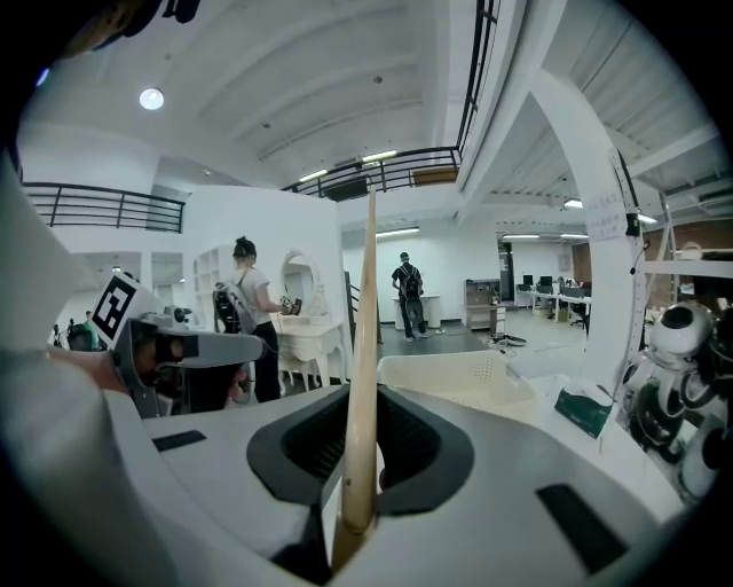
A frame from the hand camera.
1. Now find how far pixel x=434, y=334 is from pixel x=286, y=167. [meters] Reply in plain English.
7.33 meters
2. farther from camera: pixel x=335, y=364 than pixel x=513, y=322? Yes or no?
no
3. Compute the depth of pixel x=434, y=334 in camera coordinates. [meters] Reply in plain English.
The camera is 3.36 meters from pixel x=434, y=334.
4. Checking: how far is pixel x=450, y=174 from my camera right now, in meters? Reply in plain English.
Pixel x=450, y=174 sits about 2.70 meters away.
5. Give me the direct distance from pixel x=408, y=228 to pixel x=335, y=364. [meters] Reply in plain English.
3.03 meters
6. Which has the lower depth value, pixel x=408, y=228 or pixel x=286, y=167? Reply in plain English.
It's pixel x=408, y=228.
